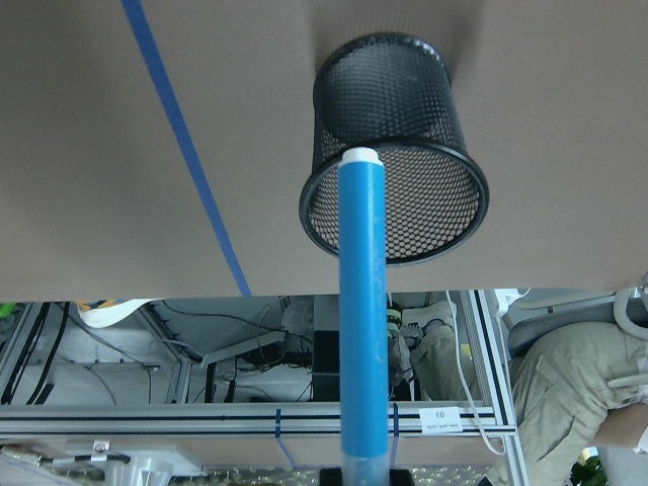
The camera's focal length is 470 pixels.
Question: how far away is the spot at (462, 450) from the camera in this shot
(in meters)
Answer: Approximately 1.081 m.

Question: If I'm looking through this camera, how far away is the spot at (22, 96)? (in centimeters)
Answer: Its depth is about 29.7 cm.

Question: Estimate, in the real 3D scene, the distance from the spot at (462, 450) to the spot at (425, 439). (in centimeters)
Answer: About 12.6 cm.

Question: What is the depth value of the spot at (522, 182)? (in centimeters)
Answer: Somewhere near 35.6 cm.

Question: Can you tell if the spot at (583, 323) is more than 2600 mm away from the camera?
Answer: No.

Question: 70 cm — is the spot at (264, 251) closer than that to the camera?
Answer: Yes.

